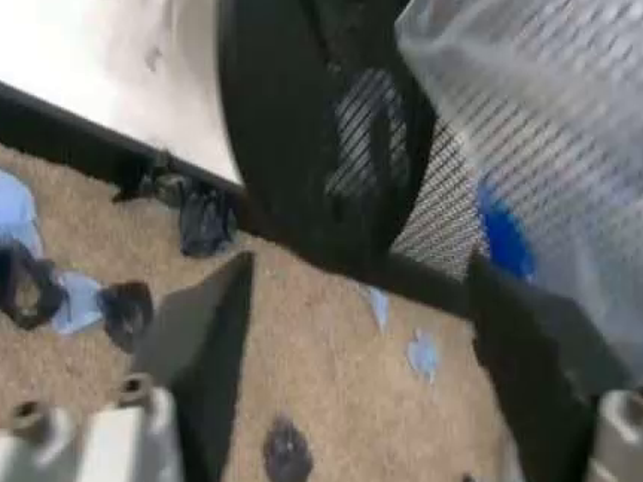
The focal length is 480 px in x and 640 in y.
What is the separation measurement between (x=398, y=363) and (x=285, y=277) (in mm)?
202

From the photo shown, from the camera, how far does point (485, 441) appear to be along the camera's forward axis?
75.5 centimetres

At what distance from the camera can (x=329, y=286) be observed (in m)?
0.66

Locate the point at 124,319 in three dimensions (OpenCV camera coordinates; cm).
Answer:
(-18.6, 5.5, 44.8)

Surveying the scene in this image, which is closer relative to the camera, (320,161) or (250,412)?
(320,161)

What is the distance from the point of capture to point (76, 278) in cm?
43.5

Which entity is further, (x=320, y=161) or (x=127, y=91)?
(x=127, y=91)

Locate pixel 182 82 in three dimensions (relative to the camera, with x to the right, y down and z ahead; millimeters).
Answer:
(-130, -110, 459)

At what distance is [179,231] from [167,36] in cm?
16.8

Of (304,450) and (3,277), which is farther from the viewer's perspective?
(304,450)

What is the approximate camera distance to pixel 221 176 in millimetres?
543

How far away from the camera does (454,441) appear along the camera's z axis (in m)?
0.70

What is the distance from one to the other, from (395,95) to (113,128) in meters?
0.29

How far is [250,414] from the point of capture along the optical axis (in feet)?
1.63

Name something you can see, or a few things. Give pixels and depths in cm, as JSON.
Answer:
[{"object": "bin", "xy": [323, 92], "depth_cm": 29.2}]

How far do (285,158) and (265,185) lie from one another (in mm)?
19

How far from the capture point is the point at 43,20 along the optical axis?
1.295ft

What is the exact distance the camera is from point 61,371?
1.295ft
